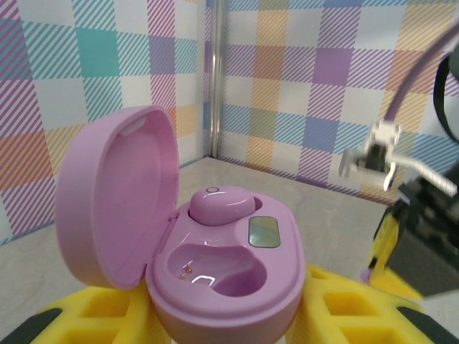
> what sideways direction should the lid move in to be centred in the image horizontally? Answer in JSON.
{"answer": "right"}
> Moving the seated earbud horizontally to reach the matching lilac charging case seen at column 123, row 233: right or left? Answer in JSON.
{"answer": "left"}
